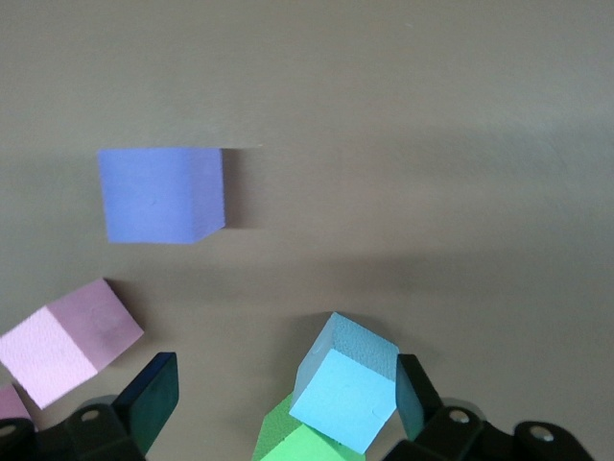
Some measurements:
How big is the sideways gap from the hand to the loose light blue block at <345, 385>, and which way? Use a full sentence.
Laterally, the loose light blue block at <345, 385> lies away from the gripper tips by 3.4 cm right.
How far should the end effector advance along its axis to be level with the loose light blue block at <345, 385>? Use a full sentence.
The remaining forward travel before the fingers are even with the loose light blue block at <345, 385> is 7.9 cm.
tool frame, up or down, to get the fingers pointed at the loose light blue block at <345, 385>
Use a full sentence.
In the tool frame, the vertical direction toward the loose light blue block at <345, 385> is down.
